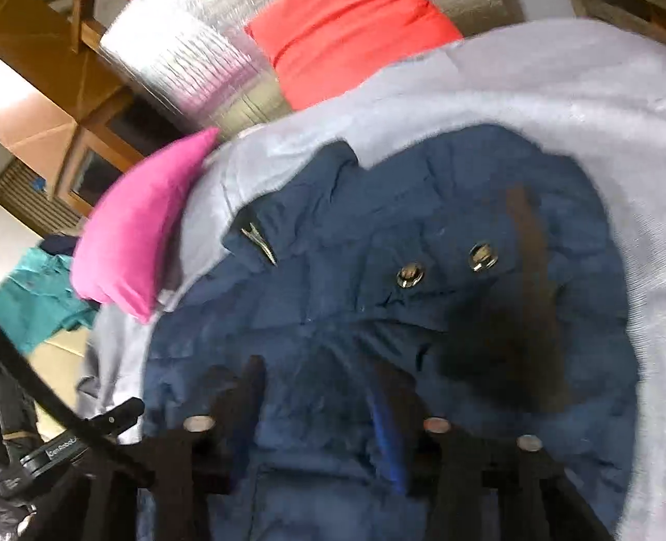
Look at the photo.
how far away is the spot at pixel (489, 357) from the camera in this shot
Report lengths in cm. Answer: ~13.3 cm
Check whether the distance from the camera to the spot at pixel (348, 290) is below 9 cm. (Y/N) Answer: N
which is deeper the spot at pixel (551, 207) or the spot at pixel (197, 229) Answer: the spot at pixel (197, 229)
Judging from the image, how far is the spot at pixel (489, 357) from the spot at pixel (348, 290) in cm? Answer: ~9.0 cm
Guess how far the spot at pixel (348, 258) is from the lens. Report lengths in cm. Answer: ~20.3 cm
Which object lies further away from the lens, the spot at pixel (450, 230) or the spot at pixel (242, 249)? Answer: the spot at pixel (242, 249)
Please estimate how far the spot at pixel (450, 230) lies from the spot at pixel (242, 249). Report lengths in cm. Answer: ~22.6 cm
